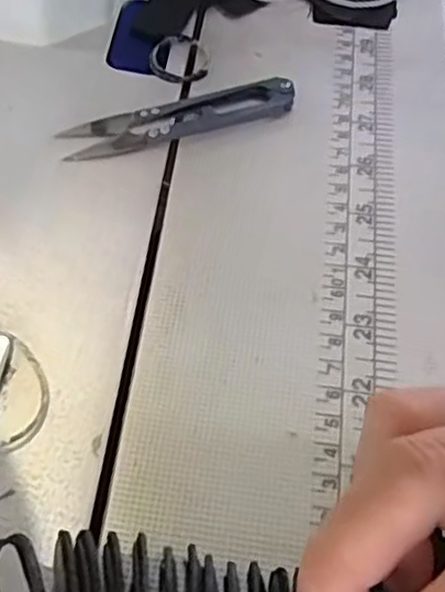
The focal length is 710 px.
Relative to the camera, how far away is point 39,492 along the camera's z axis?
0.724 ft

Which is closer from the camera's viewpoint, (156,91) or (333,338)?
(333,338)

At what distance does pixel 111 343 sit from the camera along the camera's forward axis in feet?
0.819

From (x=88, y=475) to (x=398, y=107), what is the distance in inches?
8.02

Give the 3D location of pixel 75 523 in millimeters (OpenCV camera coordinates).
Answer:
(-45, 69, 218)

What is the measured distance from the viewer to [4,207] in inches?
10.83

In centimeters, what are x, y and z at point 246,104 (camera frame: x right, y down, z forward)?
(1.0, -8.4, 30.9)

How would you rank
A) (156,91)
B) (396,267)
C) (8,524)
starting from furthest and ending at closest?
(156,91)
(396,267)
(8,524)

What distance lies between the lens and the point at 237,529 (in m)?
0.221

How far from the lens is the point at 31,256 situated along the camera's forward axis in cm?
26.4

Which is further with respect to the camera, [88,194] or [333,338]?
[88,194]

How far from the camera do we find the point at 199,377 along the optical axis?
0.811 ft

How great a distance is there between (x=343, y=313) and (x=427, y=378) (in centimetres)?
3.6

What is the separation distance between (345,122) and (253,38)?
67 mm

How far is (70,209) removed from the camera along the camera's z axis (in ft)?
0.909

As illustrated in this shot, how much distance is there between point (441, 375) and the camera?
24.7cm

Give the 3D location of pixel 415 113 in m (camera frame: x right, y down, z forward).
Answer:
(0.083, -0.079, 0.310)

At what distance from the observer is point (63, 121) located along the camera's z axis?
0.301m

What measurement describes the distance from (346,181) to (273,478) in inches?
4.99

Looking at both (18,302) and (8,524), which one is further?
(18,302)

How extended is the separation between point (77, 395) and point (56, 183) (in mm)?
93

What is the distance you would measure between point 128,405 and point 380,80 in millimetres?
188

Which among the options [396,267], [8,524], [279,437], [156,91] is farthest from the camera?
[156,91]
